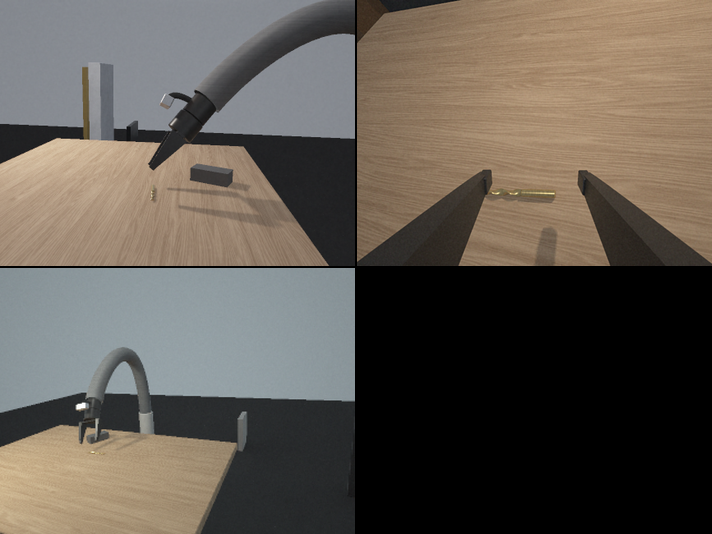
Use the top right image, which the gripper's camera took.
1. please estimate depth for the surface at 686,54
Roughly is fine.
22 centimetres.
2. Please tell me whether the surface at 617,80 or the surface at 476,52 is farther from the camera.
The surface at 476,52.
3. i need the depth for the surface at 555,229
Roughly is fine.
16 centimetres.
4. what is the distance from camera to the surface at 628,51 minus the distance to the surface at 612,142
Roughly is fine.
5 centimetres.
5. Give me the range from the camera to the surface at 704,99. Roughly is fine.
18 centimetres.
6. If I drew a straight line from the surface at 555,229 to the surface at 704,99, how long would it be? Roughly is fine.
21 centimetres.
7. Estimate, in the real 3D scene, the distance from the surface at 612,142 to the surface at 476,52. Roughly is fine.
29 centimetres.
